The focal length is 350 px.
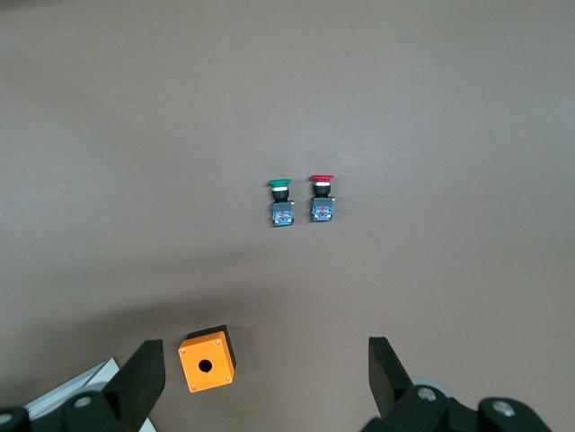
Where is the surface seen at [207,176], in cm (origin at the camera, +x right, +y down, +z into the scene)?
(-14.3, -7.0, 60.4)

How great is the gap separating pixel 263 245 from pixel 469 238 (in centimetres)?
37.1

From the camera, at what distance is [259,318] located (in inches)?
24.61

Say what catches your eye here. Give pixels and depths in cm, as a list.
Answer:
- red button [322,199]: 58.7 cm
- green button [280,202]: 58.6 cm
- orange box [206,359]: 56.5 cm

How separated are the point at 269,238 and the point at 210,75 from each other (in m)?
0.297

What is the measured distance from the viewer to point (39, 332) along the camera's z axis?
61.6 centimetres

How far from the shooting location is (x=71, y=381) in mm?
613

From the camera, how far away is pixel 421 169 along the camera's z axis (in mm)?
614

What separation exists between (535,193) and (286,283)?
1.566 ft

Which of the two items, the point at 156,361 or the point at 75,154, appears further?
the point at 75,154

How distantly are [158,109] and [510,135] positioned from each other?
2.033 feet

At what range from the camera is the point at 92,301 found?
0.615m

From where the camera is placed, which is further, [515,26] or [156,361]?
[515,26]

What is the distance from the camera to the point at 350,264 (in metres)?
0.622

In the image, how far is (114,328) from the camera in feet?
2.031

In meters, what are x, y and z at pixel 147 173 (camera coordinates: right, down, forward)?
(-0.246, -0.077, 0.601)

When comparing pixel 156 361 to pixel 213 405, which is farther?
pixel 213 405

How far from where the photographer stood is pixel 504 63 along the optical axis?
603 millimetres
